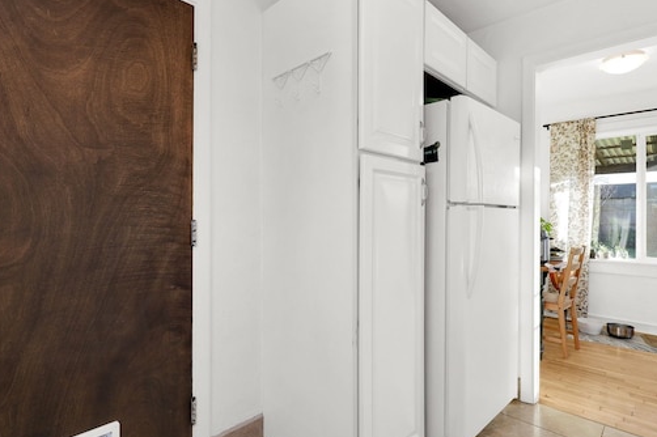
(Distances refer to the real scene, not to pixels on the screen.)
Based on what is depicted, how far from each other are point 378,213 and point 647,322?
14.0ft

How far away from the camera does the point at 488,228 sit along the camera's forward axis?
2103 mm

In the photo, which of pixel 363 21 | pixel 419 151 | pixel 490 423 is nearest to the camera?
pixel 363 21

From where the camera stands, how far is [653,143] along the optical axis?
4247mm

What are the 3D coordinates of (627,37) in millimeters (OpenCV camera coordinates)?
(1749, -1066, 2219)

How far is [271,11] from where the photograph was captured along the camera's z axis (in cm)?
190

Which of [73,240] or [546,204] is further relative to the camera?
[546,204]

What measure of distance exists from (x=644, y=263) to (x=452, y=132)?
12.5ft

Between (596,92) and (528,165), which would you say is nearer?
(528,165)

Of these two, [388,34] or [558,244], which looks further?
[558,244]

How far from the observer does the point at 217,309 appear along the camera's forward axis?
1.80 m

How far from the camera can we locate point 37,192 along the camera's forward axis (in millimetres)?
1271

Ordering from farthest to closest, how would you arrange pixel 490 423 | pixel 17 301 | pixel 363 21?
1. pixel 490 423
2. pixel 363 21
3. pixel 17 301

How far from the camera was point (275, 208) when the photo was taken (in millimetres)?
1897

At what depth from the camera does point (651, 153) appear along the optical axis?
14.0ft

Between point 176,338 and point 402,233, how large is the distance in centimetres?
112

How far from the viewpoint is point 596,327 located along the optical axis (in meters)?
4.16

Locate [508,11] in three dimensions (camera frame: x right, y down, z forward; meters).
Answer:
(1.23, -1.42, 2.56)

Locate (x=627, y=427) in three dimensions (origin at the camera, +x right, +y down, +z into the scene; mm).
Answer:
(1755, 1226, 2269)

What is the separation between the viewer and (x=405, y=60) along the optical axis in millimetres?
1714

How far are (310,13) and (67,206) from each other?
50.8 inches

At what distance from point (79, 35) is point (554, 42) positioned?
2713mm

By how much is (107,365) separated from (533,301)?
255 centimetres
